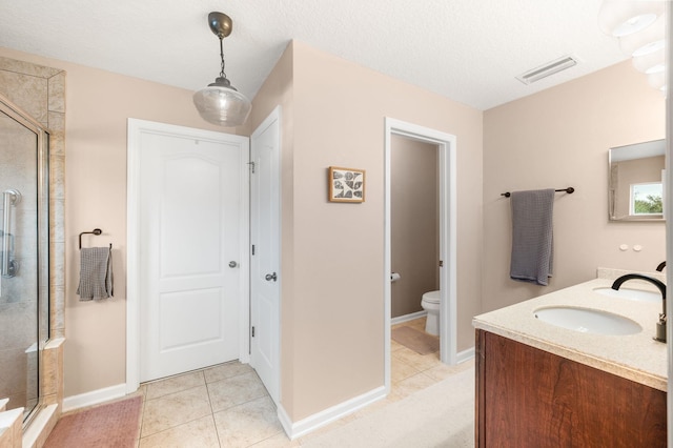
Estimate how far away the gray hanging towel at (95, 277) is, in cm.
193.9
